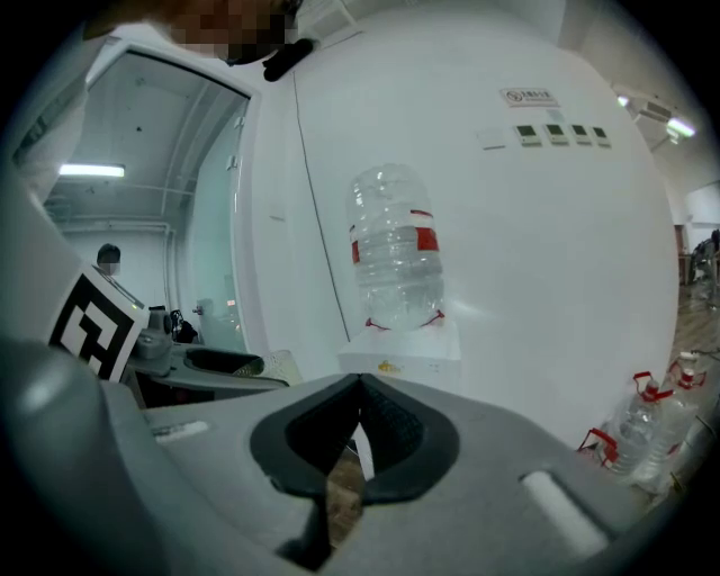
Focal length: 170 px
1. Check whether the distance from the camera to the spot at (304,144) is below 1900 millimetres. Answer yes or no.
yes
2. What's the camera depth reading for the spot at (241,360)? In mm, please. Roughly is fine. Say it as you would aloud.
one hundred seventy-six millimetres
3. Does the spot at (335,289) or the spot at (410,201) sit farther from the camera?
the spot at (335,289)
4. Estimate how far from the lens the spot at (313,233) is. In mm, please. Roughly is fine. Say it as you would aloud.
seven hundred ninety-five millimetres
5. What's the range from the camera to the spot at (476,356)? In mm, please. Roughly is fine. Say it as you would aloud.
five hundred fourteen millimetres
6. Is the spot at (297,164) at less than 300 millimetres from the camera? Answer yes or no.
no
